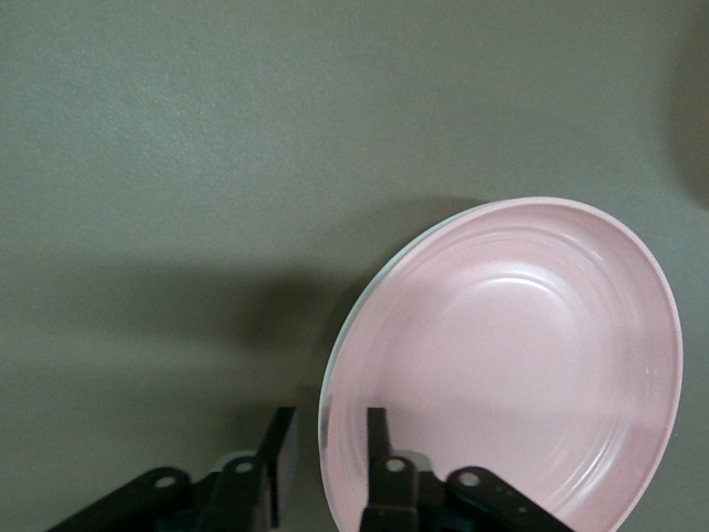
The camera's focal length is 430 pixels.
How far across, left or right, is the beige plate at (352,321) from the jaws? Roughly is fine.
8 millimetres right, more or less.
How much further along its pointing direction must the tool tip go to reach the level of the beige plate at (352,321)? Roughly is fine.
The beige plate at (352,321): 24 millimetres.
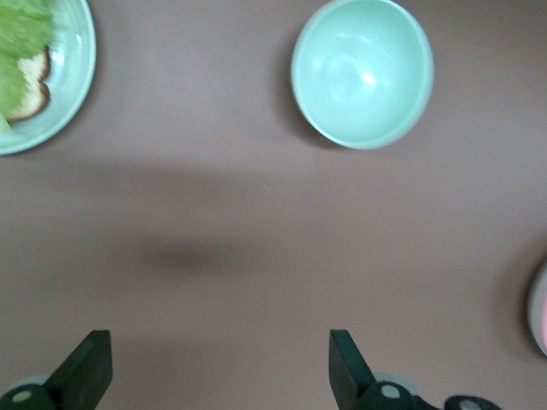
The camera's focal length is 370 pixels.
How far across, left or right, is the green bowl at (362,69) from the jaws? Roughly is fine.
131 millimetres right, more or less.
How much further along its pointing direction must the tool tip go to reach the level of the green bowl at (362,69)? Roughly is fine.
The green bowl at (362,69): 232 millimetres.
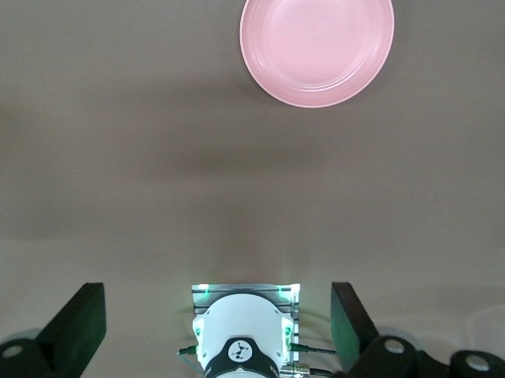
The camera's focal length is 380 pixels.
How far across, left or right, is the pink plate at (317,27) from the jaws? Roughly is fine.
108 millimetres right, more or less.
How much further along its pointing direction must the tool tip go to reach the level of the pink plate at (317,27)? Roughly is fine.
The pink plate at (317,27): 362 millimetres.
